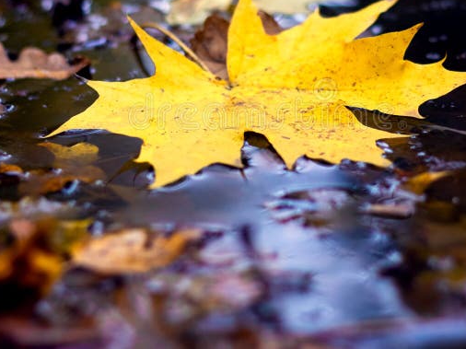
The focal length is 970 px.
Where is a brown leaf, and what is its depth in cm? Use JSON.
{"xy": [131, 250], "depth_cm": 28.4}
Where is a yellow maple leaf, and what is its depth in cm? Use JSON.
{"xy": [270, 94], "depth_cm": 33.9}
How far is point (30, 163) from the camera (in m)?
0.32
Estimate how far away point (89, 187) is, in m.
0.31
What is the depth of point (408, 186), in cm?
30.8
